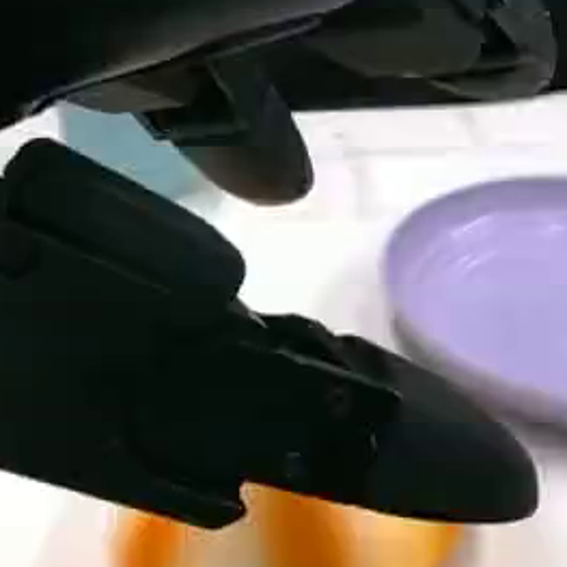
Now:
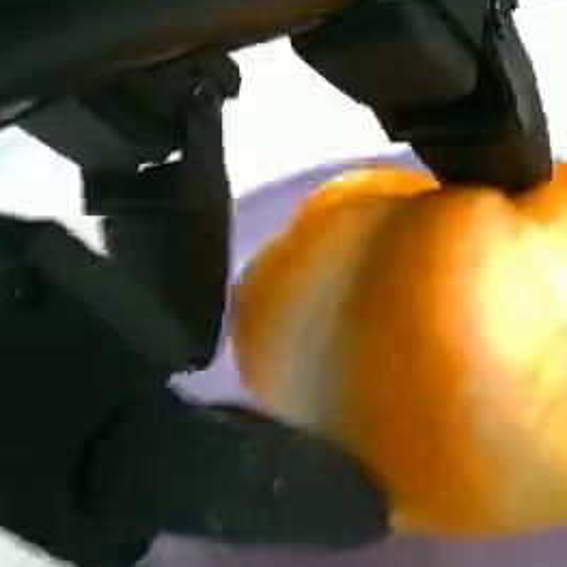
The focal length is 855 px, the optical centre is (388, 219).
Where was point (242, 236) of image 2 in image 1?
[446, 220]
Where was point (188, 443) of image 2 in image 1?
moved
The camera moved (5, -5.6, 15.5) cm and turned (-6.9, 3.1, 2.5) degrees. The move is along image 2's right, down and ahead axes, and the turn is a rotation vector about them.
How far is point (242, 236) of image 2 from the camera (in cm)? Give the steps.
Match in image 1: (446, 220)
Lens distortion: small
With the camera's turn undone = (446, 220) rotated by (6.9, -3.1, -2.5) degrees = (398, 115)
Disparity in x = 398 − 242 = 156 px
Pixels from centre = 398 − 388 = 10 px
Depth = (focal length × move right − pixels from centre × move ahead) ÷ disparity = (855 × 5 − 10 × 15.5) ÷ 156 = (4275 − 155) ÷ 156 = 4120 ÷ 156 = 26.4 cm
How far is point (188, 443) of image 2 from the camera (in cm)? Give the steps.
Match in image 1: it moved, so can't triangulate
Depth ≈ 10.5 cm
